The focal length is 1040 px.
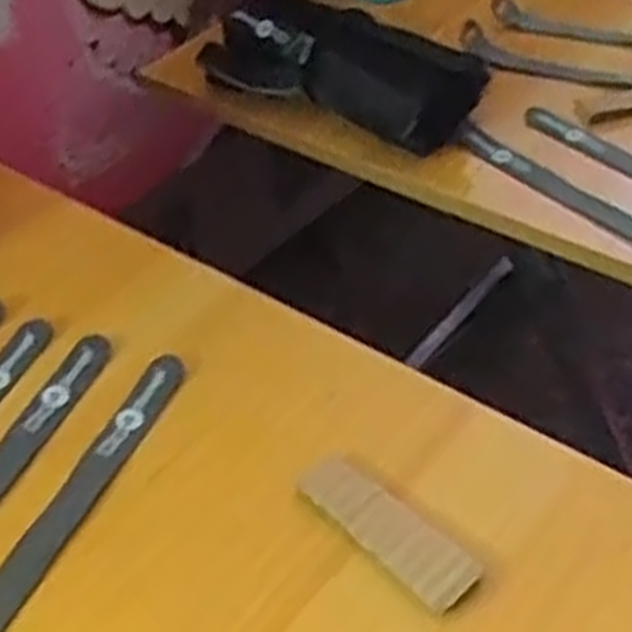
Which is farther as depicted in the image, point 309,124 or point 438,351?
point 438,351

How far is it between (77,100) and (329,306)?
65.4 cm

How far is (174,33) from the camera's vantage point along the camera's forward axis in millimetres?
904

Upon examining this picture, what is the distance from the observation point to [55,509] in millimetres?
465

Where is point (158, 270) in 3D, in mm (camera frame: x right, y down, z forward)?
(-88, -25, 577)

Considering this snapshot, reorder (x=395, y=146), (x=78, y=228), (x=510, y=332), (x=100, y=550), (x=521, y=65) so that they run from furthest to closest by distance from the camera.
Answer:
(x=510, y=332)
(x=521, y=65)
(x=395, y=146)
(x=78, y=228)
(x=100, y=550)

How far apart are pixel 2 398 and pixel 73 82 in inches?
15.52

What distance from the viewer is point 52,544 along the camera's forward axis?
45.3 centimetres

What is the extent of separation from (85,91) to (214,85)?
0.128 metres

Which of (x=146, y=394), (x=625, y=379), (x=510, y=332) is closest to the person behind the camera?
(x=146, y=394)

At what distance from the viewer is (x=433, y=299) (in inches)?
53.64

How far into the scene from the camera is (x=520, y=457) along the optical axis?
0.481 meters

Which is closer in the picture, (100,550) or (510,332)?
(100,550)

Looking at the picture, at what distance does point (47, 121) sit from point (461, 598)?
1.813 ft

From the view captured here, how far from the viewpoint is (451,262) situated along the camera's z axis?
51.30 inches

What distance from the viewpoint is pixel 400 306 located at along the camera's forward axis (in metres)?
1.401

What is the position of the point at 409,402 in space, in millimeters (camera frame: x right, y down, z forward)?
(44, 41, 502)

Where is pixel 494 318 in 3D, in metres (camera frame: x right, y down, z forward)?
(0.187, 0.002, 1.105)

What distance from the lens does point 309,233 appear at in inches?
54.89

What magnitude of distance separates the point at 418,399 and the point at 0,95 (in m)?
0.449

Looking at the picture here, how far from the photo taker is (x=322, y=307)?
56.73 inches

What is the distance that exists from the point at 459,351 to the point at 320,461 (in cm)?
70.0
